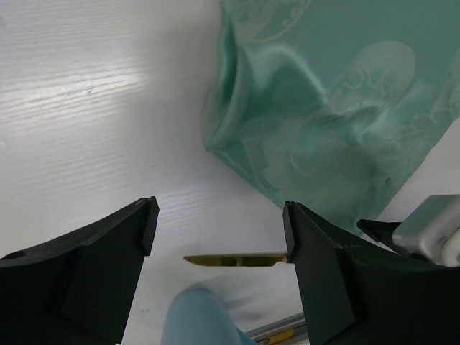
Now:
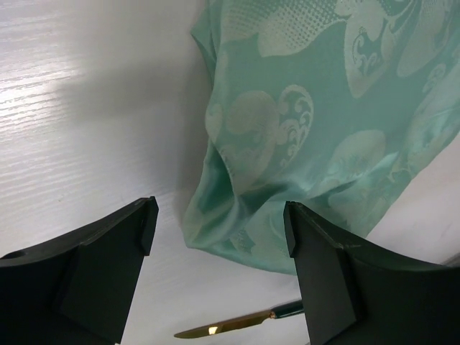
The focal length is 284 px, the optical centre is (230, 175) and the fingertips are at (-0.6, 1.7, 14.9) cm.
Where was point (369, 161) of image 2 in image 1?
[398, 80]
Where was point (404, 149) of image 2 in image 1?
[447, 86]
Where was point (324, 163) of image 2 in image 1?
[340, 68]
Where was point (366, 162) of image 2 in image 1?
[394, 79]
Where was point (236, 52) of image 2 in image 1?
out of view
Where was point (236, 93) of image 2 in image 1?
out of view
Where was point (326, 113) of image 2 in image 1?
out of view
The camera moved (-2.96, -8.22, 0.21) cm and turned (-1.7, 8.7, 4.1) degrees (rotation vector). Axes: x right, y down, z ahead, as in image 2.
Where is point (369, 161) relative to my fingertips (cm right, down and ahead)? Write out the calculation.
Match in image 1: (398, 80)
Lens distortion: small
Corrected for the turn = (398, 80) rotated by (1.7, -8.7, -4.1) degrees = (339, 68)
Disparity in y = 68 − 161 = -93 px
Pixels from centre = 68 − 175 = -107 px
Depth = (focal length × move down − pixels from centre × move ahead) / disparity = (284 × (-8.22) − (-107) × 0.21) / (-93) = (-2334.48 − (-22.47)) / (-93) = -2312.01 / (-93) = 24.9 cm
Right of the camera ≈ 12.3 cm
Down from the camera ≈ -1.2 cm
Offset = (right, down, depth) − fingertips = (12.3, -1.2, 24.9) − (-0.6, 1.7, 14.9) = (12.9, -2.9, 10.0) cm
Would closing now pinch that exact spot? no
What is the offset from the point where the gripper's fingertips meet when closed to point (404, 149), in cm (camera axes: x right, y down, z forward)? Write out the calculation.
Match in image 1: (447, 86)
Lens distortion: small
Corrected for the turn = (447, 86) rotated by (1.7, -8.7, -4.1) degrees = (381, 73)
Disparity in y = 73 − 149 = -76 px
Pixels from centre = 73 − 175 = -102 px
Depth = (focal length × move down − pixels from centre × move ahead) / disparity = (284 × (-8.22) − (-102) × 0.21) / (-76) = (-2334.48 − (-21.42)) / (-76) = -2313.06 / (-76) = 30.4 cm
Right of the camera ≈ 18.9 cm
Down from the camera ≈ -2.7 cm
Offset = (right, down, depth) − fingertips = (18.9, -2.7, 30.4) − (-0.6, 1.7, 14.9) = (19.5, -4.4, 15.5) cm
Would closing now pinch that exact spot? no
